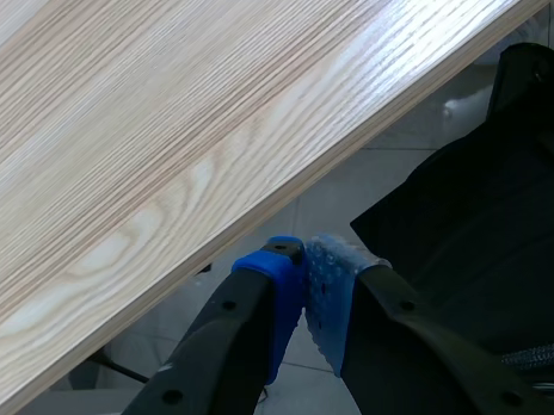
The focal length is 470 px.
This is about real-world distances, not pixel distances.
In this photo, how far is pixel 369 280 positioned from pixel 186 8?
8.03 inches

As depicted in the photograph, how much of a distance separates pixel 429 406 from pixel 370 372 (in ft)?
0.067

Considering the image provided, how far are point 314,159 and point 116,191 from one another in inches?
3.95

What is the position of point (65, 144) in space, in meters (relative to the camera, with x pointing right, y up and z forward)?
(-0.114, 0.034, 0.252)

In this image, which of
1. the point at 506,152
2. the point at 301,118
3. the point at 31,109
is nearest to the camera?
the point at 301,118

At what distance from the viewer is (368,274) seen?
0.098 metres

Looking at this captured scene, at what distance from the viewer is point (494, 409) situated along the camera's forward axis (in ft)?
0.201

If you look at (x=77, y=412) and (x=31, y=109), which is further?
(x=77, y=412)

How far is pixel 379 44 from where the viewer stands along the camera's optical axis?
0.657 ft

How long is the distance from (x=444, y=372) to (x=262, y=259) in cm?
5.0

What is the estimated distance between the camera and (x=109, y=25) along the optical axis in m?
0.266

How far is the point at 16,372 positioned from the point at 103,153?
0.380 ft

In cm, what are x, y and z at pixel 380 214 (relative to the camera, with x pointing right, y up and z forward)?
(9.2, -0.6, 42.0)

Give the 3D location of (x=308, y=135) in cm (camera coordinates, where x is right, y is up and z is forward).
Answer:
(1.3, 3.0, 20.0)

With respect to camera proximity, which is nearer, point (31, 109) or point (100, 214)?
point (100, 214)

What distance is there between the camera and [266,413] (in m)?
0.903

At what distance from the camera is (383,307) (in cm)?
8.6

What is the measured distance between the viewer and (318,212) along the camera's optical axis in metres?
1.031

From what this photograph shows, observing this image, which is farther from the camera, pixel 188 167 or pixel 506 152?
pixel 506 152

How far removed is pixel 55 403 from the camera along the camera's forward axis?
404 mm

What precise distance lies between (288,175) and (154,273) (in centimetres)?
7.4

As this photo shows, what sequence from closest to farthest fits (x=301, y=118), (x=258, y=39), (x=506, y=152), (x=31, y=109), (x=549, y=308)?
(x=301, y=118)
(x=258, y=39)
(x=31, y=109)
(x=549, y=308)
(x=506, y=152)

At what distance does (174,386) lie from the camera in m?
0.066
